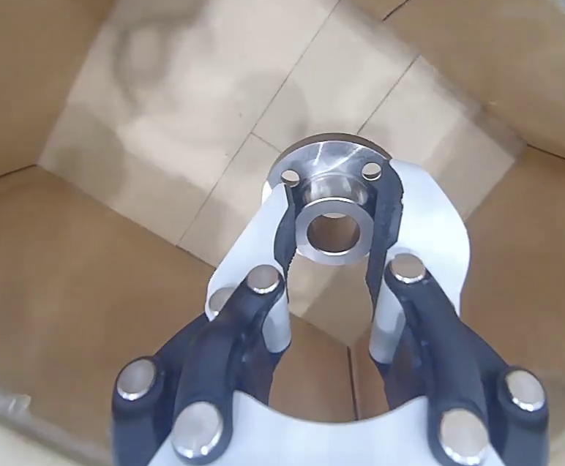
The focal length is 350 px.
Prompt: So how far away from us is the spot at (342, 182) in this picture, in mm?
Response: 123 millimeters

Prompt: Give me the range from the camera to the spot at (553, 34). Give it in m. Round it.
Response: 0.08 meters

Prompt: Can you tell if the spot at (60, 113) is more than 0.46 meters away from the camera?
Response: Nope

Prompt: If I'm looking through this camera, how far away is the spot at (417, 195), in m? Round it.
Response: 0.11 meters

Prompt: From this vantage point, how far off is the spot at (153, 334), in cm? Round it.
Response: 22 centimeters

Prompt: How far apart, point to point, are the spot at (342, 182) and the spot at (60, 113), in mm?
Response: 227 millimeters

